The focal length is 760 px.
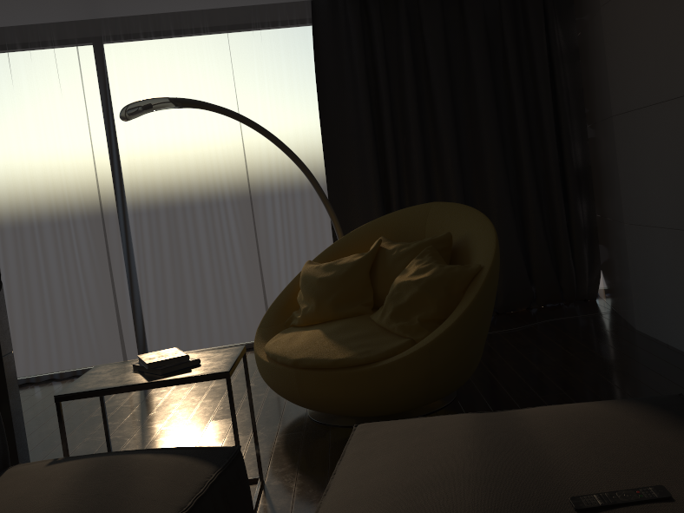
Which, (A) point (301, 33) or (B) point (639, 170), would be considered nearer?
(B) point (639, 170)

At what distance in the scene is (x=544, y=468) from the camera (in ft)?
5.78

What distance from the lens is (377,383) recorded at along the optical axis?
3.42 meters

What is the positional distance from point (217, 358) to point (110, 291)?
3172 mm

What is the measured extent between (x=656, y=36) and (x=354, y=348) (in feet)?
7.61

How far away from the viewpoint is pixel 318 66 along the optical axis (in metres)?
5.56

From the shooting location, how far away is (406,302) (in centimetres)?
366

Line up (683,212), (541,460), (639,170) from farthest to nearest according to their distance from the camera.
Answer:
(639,170) > (683,212) > (541,460)

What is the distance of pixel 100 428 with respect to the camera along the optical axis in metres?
4.38

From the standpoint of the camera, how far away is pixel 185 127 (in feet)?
19.1

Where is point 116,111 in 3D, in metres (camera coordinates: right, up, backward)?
(-1.66, 1.07, -5.74)

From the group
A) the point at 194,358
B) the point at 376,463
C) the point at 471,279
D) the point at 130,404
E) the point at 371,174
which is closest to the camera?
the point at 376,463

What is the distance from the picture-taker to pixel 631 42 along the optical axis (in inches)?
169

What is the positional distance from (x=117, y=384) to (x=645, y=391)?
7.85 ft

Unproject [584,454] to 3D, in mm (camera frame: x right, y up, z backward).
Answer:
(580, -474, -1809)

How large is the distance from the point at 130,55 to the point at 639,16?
12.0ft

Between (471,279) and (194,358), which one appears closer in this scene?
(194,358)

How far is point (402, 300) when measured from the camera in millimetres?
3685

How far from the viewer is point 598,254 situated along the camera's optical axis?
594 cm

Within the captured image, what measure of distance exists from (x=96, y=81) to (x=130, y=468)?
165 inches

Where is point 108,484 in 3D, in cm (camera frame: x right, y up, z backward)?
(-62, -61, -212)

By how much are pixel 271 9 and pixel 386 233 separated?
7.76ft

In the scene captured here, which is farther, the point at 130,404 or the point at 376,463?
the point at 130,404
